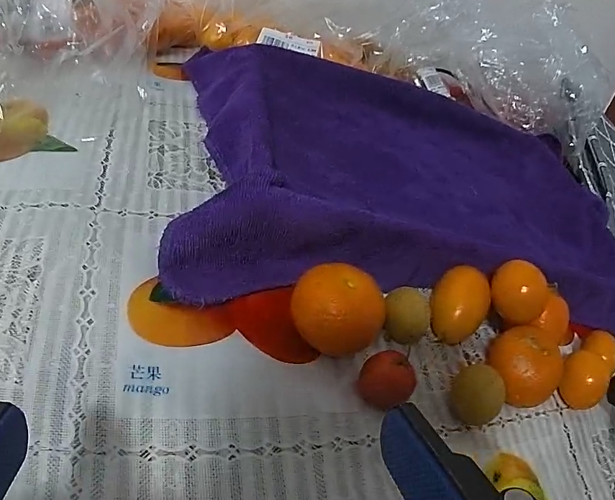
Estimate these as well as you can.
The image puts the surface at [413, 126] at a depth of 384mm.
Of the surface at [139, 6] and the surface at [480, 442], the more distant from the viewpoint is the surface at [139, 6].
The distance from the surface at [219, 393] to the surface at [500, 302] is 144mm.
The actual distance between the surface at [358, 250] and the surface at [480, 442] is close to 108mm.
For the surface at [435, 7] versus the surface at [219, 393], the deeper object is the surface at [435, 7].
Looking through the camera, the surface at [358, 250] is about 208mm away.
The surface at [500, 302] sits 209mm from the camera.
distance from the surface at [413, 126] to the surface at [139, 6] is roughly 257mm
